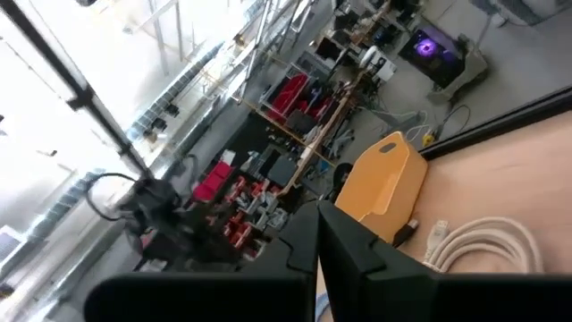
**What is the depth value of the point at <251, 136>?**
189.0 inches.

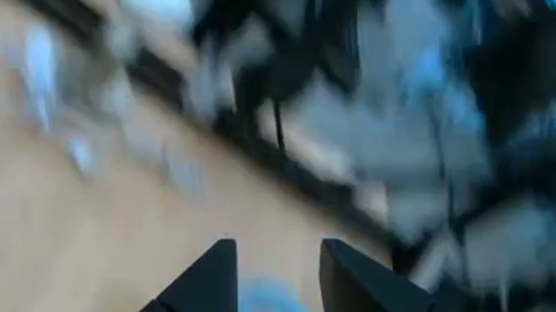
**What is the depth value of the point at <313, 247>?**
26.9 inches.

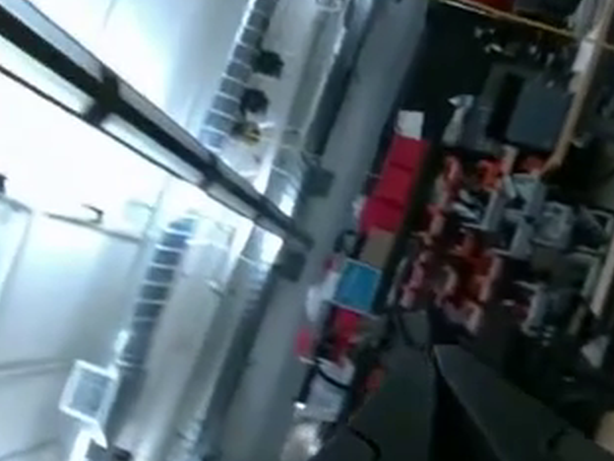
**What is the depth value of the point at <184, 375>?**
187.8 inches.

